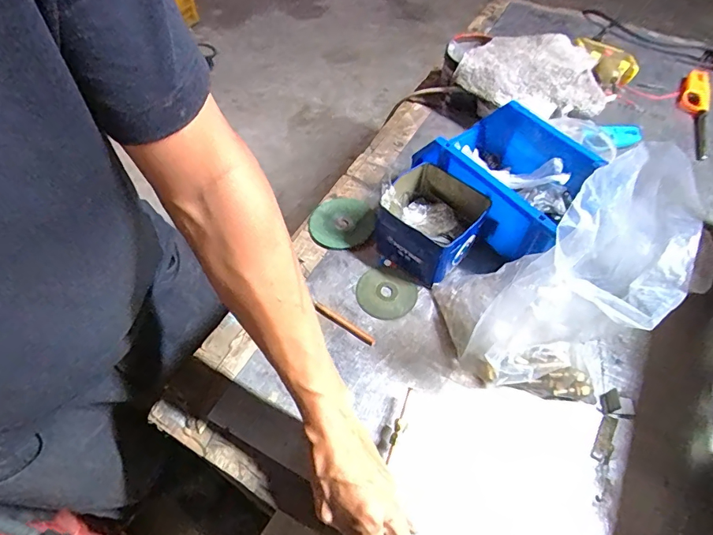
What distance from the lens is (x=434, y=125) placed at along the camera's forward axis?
2.607 feet

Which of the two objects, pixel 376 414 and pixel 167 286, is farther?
pixel 167 286

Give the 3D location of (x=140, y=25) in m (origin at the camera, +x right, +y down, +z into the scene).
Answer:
(-0.109, -0.122, 0.225)

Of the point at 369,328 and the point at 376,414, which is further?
the point at 369,328

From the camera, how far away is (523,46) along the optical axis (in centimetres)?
73.0

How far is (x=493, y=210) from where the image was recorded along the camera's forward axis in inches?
22.53

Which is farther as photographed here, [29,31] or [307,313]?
[307,313]

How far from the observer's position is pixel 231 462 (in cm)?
46.8

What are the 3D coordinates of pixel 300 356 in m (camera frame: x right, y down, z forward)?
(-0.046, 0.072, 0.363)

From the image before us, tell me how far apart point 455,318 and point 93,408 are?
1.413 ft

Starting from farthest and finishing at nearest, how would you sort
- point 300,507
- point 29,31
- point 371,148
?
point 300,507 > point 371,148 > point 29,31

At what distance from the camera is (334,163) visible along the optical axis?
5.886 ft

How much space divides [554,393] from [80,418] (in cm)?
53.0

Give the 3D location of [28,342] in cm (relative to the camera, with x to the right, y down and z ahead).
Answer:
(-22.4, 5.1, 30.4)

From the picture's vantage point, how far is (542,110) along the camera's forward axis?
2.356 ft

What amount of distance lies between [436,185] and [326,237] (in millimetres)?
171

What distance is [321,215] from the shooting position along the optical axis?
656mm

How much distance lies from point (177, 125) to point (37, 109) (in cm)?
6.6

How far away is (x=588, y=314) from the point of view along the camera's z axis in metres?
0.385

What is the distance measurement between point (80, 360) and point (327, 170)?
59.22 inches

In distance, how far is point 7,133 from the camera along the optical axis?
0.214 m

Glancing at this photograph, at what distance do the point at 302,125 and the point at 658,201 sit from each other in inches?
63.16

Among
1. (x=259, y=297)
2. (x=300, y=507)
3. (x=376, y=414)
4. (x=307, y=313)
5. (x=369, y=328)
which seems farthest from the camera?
(x=300, y=507)
